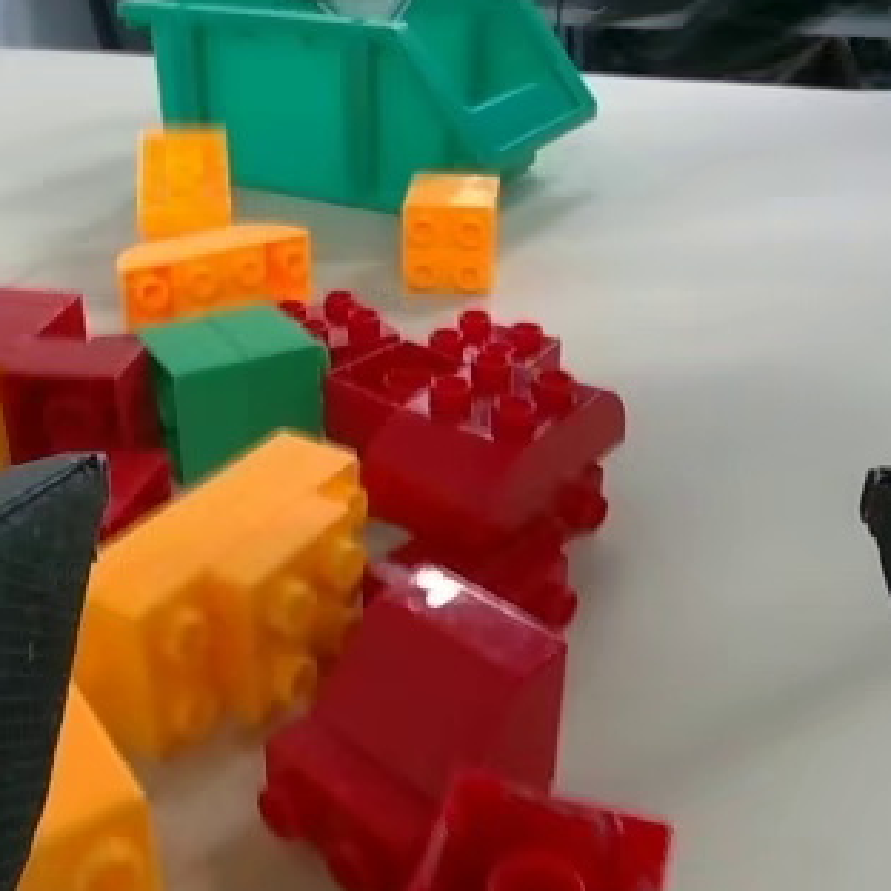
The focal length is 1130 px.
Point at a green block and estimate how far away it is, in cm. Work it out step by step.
Position in the image: (241, 375)
Opposite edges: (157, 409), (327, 369)
Span in the image = sqrt((327 - 157)^2 + (409 - 369)^2) = 175 px
Actual span: about 4.4 cm
Distance from the camera = focal length * actual span / span in the image = 1130 * 4.4 / 175 = 28.4 cm
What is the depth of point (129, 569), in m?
0.20
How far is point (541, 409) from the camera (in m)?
0.25
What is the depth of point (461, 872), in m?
0.16
